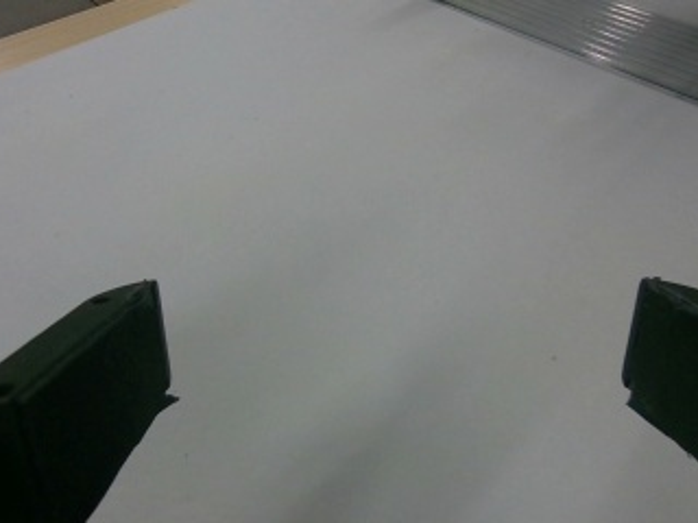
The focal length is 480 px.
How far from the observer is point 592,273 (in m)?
0.21

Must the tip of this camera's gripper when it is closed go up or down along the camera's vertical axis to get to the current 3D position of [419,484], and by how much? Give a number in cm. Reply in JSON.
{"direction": "down", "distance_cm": 6.7}

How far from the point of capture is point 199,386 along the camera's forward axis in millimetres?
177

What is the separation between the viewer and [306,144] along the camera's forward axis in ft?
0.86

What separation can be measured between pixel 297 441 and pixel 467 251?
0.367 ft

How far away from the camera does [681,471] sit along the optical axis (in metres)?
0.16

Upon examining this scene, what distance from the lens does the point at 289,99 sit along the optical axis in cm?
29.0

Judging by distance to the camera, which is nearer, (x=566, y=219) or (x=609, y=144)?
(x=566, y=219)

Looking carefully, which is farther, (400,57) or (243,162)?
(400,57)

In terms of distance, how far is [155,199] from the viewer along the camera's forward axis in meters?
0.24

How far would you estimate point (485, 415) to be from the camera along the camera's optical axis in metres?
0.17

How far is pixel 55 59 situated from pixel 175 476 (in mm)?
296

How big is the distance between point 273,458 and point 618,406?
126mm

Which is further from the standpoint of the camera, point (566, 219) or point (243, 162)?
point (243, 162)

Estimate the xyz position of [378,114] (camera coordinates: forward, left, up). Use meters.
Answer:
(0.281, -0.018, 0.088)

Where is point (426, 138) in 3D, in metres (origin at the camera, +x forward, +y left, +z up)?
(0.267, -0.044, 0.070)

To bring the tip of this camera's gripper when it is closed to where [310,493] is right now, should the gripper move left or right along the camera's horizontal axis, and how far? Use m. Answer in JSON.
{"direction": "left", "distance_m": 0.024}

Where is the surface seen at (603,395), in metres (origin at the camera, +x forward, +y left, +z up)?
(0.174, -0.095, -0.050)

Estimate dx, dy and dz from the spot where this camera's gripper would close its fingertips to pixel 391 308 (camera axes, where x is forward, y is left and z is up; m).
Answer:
(0.085, -0.006, -0.012)

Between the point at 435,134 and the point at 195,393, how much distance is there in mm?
187

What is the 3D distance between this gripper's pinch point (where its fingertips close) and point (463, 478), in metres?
0.08

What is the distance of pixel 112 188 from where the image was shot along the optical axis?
0.24 m

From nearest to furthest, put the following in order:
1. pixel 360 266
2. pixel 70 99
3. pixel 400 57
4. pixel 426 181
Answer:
pixel 360 266, pixel 426 181, pixel 70 99, pixel 400 57

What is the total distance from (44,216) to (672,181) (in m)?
0.32

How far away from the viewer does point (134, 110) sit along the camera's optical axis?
283 millimetres

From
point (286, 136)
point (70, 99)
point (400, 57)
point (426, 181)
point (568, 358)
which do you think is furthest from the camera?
point (400, 57)

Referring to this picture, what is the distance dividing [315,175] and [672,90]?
0.769 feet
